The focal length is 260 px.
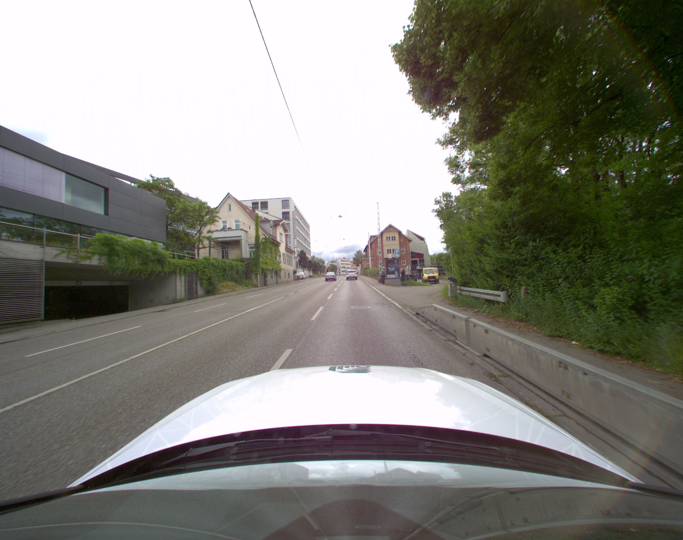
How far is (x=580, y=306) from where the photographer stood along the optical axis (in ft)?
17.5

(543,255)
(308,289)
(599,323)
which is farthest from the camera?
(308,289)

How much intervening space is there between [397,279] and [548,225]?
18.0 meters

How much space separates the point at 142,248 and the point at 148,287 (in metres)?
4.38

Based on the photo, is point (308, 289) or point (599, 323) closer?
point (599, 323)

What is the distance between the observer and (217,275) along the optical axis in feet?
82.5

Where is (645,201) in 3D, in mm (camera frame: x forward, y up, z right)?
(4948, 1285, 5794)

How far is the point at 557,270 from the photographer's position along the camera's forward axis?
593 centimetres

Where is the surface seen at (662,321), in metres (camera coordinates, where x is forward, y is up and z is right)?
(4.07, -0.83, 5.04)

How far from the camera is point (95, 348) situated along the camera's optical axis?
5.78 m

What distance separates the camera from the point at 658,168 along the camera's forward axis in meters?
4.99

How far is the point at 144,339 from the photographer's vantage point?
6436mm

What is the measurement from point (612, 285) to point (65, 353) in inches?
452

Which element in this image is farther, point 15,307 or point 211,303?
point 211,303

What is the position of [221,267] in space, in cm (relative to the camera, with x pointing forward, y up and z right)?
(2545, 7, -1240)

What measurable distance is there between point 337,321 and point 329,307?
9.81 feet

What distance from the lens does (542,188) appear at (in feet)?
22.7

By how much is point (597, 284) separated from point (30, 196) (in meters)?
25.5

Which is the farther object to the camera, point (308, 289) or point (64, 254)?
point (308, 289)

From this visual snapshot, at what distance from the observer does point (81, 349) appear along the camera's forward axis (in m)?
5.87

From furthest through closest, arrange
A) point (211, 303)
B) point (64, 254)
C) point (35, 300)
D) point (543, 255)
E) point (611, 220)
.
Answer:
point (211, 303), point (64, 254), point (35, 300), point (611, 220), point (543, 255)

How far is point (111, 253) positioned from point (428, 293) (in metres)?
18.0

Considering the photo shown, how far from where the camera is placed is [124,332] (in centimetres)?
780
